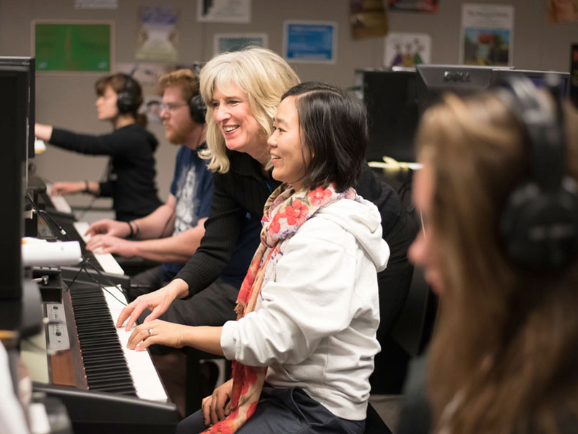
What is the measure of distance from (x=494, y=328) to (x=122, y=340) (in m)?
1.05

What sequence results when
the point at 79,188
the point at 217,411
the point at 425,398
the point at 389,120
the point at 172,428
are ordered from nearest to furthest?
the point at 425,398
the point at 172,428
the point at 217,411
the point at 389,120
the point at 79,188

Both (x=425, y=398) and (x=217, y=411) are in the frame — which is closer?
(x=425, y=398)

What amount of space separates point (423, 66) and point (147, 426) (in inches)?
57.2

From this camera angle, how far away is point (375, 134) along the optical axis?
3.19 meters

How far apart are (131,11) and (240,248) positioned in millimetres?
2388

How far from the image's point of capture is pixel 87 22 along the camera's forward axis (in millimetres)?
4158

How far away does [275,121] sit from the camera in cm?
156

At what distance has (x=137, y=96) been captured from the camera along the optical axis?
3.64 metres

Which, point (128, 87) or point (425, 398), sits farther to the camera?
point (128, 87)

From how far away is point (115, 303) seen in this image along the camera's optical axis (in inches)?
76.4

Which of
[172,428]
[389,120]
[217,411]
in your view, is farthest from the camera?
[389,120]

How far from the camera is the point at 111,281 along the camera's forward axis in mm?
2184

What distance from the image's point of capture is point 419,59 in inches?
178

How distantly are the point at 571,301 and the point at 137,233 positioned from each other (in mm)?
2532

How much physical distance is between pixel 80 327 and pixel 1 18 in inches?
114

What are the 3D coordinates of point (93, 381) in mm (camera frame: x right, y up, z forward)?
(-344, -289, 1390)

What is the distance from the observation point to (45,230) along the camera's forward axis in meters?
2.50

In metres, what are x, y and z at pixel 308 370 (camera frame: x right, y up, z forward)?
(0.03, -0.28, 1.45)

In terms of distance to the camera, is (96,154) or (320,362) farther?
(96,154)

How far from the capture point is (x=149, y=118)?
4.33 meters

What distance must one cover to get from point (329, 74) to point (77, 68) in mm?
1370

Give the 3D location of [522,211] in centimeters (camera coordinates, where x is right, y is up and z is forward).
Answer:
(19, 0, 67)
